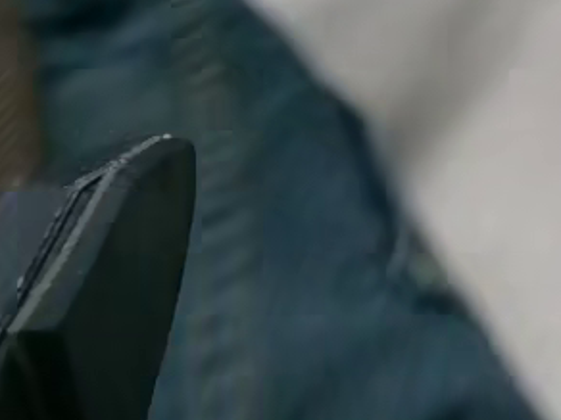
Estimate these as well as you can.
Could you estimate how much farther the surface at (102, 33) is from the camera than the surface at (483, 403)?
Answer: 81 millimetres farther.
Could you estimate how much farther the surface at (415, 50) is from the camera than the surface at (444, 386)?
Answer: 72 millimetres farther.
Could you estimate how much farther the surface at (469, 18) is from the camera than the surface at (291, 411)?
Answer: 77 millimetres farther.
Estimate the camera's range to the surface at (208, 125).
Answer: Estimated at 188 millimetres.
